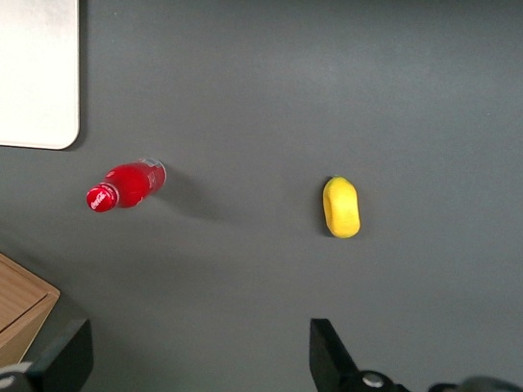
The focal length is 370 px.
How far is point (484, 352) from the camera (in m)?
0.563
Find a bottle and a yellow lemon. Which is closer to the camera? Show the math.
Bottle: pixel (129, 183), depth ≈ 41.2 cm
Yellow lemon: pixel (340, 199), depth ≈ 48.4 cm
Comparison: 41.2 < 48.4
Closer: bottle
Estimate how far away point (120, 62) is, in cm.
51.1
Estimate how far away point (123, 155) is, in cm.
53.7
